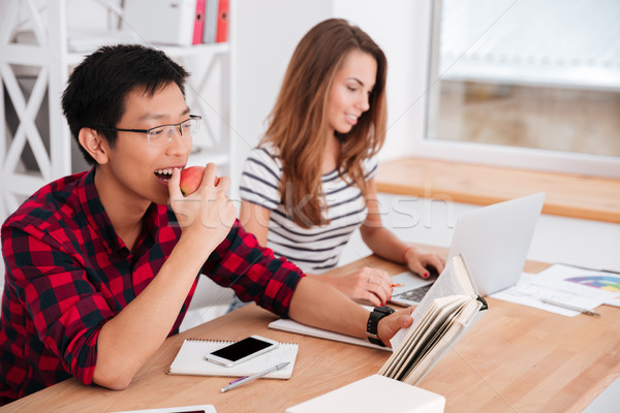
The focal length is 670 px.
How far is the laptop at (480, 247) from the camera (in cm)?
149.3
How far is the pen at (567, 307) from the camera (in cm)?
146.7
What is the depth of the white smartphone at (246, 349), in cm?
116.5
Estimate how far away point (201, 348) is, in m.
1.130
